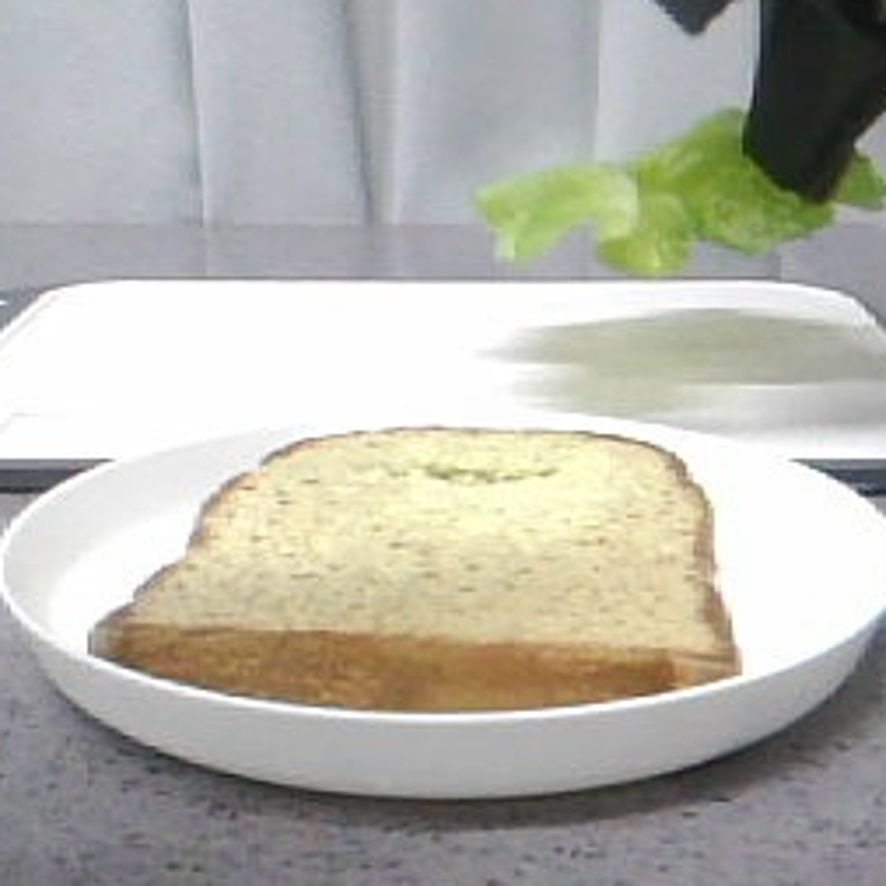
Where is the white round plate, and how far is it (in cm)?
(810, 579), 37.7 cm
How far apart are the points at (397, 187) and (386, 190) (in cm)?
0.8
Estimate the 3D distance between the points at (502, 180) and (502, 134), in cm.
2.1
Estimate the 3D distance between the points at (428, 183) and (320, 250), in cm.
6.2
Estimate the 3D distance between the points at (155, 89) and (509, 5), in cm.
17.3
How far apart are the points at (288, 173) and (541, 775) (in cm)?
61.9
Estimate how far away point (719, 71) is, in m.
0.812
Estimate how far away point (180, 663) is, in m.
0.307
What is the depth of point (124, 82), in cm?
81.8
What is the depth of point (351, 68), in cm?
83.6
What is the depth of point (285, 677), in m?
0.307
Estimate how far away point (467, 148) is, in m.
0.836
